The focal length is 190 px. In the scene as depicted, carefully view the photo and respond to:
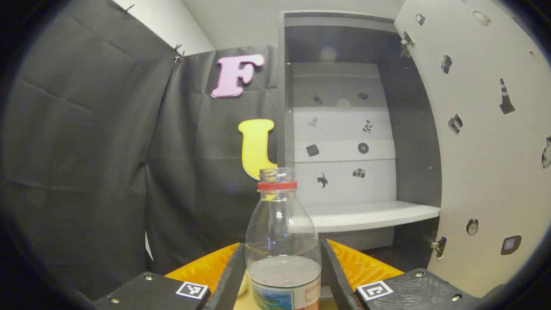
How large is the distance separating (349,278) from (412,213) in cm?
38.3

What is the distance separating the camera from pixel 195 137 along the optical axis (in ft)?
2.959

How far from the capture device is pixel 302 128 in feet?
2.223

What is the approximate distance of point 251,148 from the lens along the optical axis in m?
0.856

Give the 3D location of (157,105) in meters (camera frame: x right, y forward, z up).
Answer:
(-0.713, 0.953, 0.330)

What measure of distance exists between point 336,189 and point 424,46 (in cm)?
57.1

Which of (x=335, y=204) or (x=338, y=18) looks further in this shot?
(x=335, y=204)

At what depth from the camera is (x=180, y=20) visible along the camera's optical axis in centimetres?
141.3

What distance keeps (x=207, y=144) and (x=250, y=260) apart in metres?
0.844

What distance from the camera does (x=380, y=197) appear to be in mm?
586

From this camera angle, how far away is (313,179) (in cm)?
64.0

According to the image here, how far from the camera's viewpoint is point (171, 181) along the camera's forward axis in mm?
860

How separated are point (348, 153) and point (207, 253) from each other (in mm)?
867

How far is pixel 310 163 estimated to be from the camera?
65.1 cm

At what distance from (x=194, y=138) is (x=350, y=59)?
2.749ft

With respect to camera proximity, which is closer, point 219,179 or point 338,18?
point 338,18

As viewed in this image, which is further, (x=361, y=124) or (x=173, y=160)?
(x=173, y=160)

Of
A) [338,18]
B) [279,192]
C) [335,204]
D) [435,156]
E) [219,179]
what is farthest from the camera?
[219,179]

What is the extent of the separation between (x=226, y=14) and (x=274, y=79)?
1767mm

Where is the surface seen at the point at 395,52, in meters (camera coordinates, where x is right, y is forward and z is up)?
(0.404, 0.464, 0.393)

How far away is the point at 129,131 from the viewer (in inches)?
30.28

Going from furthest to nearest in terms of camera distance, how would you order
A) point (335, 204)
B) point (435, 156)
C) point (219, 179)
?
point (219, 179) > point (335, 204) > point (435, 156)

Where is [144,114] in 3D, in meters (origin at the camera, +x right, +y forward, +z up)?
(-0.739, 0.865, 0.250)
